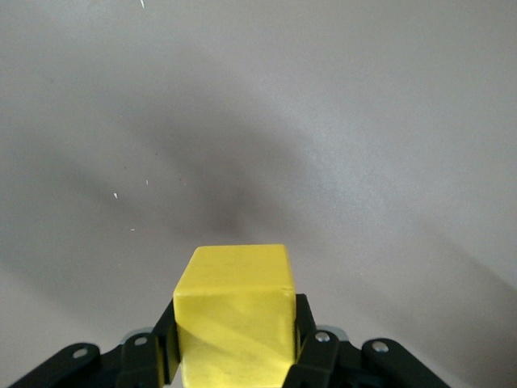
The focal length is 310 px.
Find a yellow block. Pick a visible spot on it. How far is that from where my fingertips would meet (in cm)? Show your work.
Where the fingertips would meet: pixel (239, 309), depth ≈ 16.4 cm
Yellow block: pixel (234, 298), depth ≈ 13.1 cm
Ahead = object depth - fingertip depth = 13.1 - 16.4 = -3.3 cm
Right of the fingertips ≈ 0.0 cm
Down from the fingertips ≈ -1.6 cm
Distance = √(ahead² + right² + down²) = √((-3.3)² + 0.0² + (-1.6)²) = 3.7 cm
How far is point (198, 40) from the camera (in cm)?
26.8
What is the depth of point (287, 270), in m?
0.15
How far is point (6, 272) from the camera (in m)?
0.31
